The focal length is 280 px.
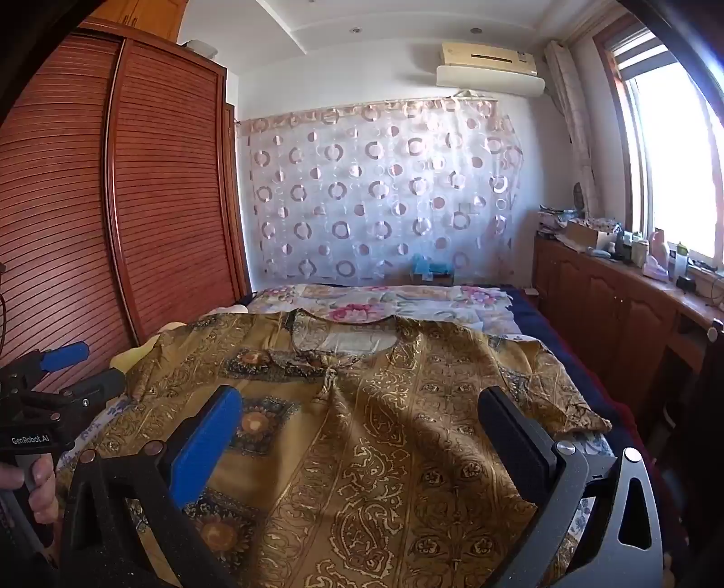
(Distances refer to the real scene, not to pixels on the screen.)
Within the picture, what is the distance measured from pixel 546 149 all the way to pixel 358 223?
1674 millimetres

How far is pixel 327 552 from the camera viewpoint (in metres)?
0.151

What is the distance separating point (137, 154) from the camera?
0.665 meters

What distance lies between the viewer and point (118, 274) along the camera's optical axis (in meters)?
0.670

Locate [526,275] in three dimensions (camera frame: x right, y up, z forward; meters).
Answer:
(1.346, 0.280, 1.974)

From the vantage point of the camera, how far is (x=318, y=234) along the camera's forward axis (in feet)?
7.059

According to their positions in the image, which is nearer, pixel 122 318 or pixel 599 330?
pixel 122 318

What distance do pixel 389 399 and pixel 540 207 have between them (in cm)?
220.7

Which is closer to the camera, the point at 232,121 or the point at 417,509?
the point at 417,509

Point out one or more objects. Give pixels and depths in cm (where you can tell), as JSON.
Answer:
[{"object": "circle-patterned curtain", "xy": [385, 195], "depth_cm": 197.6}, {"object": "low wooden cabinet", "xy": [611, 308]}, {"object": "bright window", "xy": [679, 158]}, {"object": "wooden slatted wardrobe", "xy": [136, 190], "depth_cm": 70.1}, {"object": "mustard-gold shirt", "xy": [362, 407], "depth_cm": 30.6}, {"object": "air conditioner", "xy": [489, 68]}]

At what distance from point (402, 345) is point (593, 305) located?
1427 millimetres

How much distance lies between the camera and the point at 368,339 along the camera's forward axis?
47.7 centimetres

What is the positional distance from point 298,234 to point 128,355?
1.810 meters

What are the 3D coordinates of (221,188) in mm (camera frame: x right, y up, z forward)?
(-680, 606, 1206)

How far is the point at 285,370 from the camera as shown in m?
0.392

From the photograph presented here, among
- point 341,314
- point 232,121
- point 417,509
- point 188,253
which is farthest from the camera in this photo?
point 232,121

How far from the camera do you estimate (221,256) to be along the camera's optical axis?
127.8 centimetres

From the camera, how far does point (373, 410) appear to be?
300 millimetres
